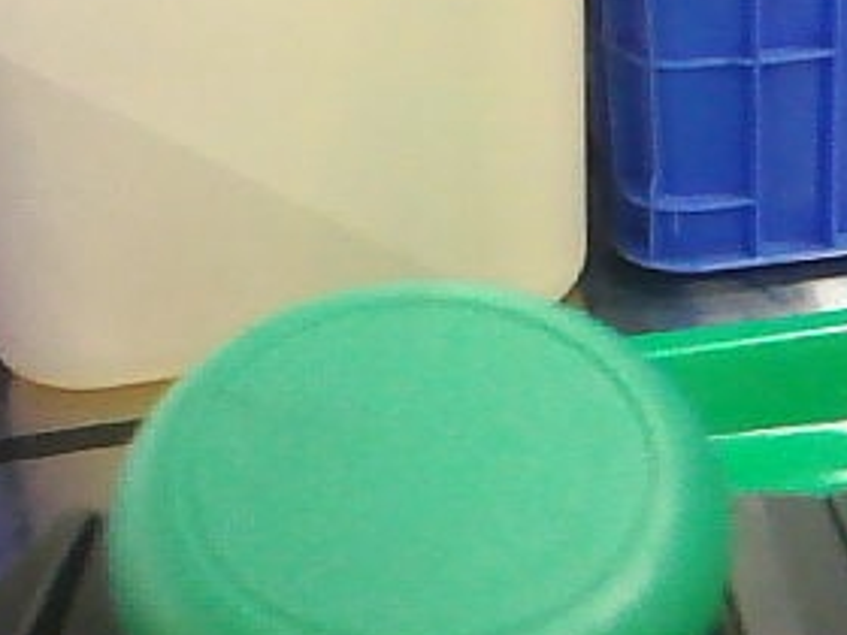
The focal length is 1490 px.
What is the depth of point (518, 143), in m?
0.506
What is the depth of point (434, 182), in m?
0.503
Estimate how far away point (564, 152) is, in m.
0.523
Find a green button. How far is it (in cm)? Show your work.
Pixel: (425, 524)
Endpoints: (113, 535), (727, 535)
Apparent size = 727 - 113 = 614 px
Physical size ≈ 3.5 cm
Depth = focal length × physical size / apparent size = 1490 × 3.5 / 614 = 8.5 cm
